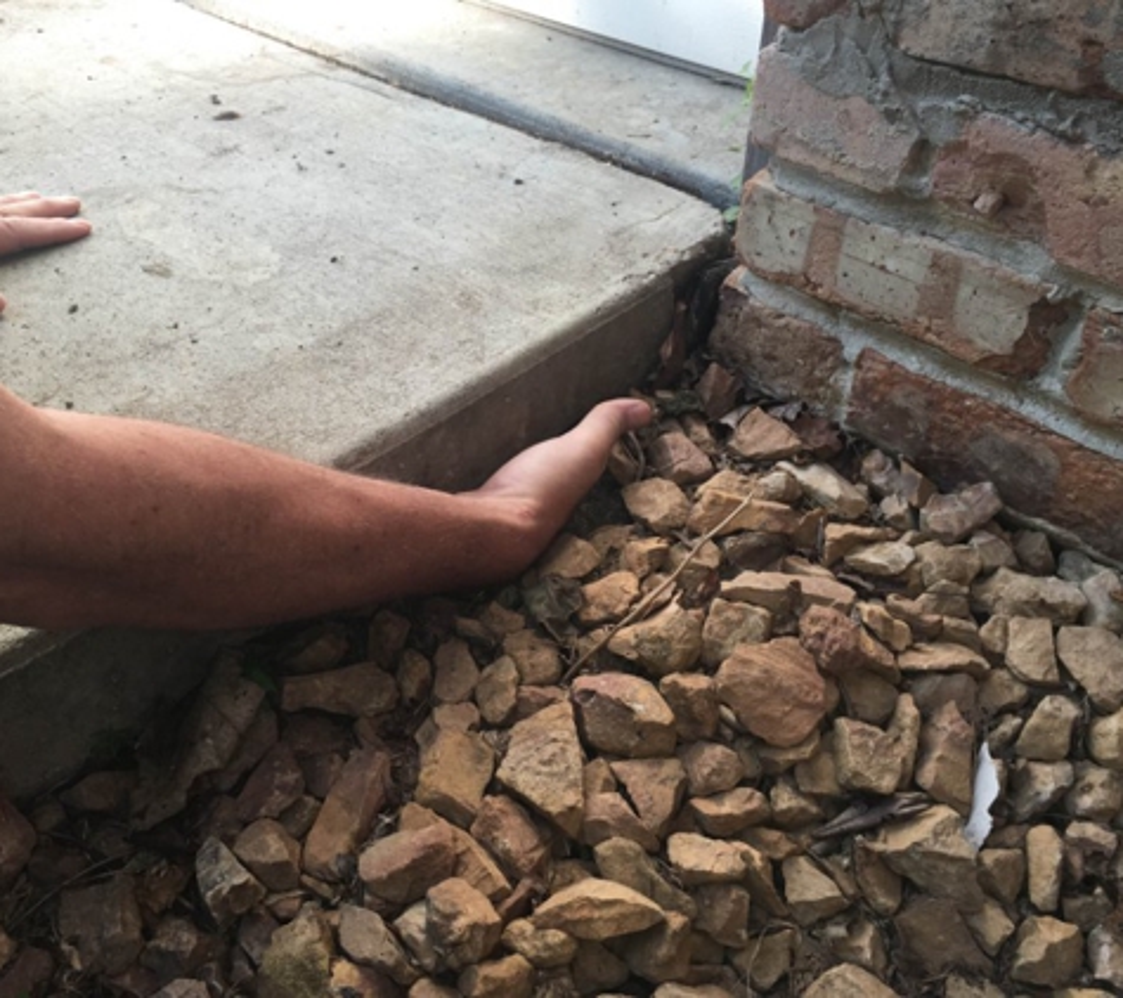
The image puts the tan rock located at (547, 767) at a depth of eighty-five centimetres.
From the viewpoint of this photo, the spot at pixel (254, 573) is eighty-five centimetres away.
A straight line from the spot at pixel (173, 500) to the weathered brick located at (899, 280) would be thirty-nine centimetres long.
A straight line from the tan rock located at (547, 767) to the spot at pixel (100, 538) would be twenty-three centimetres long.
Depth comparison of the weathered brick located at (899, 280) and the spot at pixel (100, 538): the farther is the weathered brick located at (899, 280).
